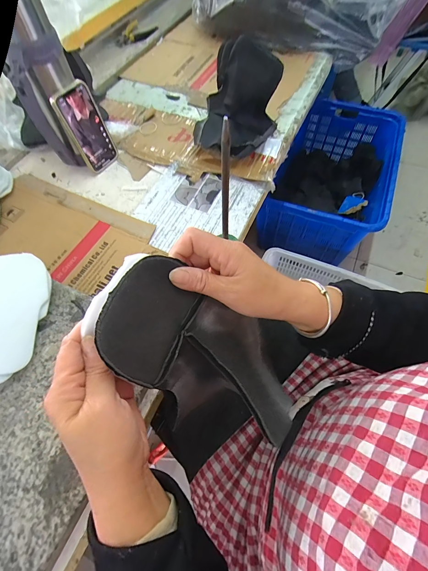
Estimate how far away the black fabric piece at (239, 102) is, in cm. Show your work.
Edge pixels: (246, 36), (210, 150)
True size parallel to the image plane ≈ 23.8 cm
Apparent size = √((246 − 210)² + (150 − 36)²) = 120 px
Focal length ≈ 280 px
Depth = focal length × true size / apparent size = 280 × 23.8 / 120 = 55.5 cm
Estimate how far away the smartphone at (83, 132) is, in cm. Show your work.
Edge pixels: (65, 88), (106, 169)
True size parallel to the image plane ≈ 17.9 cm
Apparent size = √((106 − 65)² + (169 − 88)²) = 91 px
Depth = focal length × true size / apparent size = 280 × 17.9 / 91 = 55.1 cm
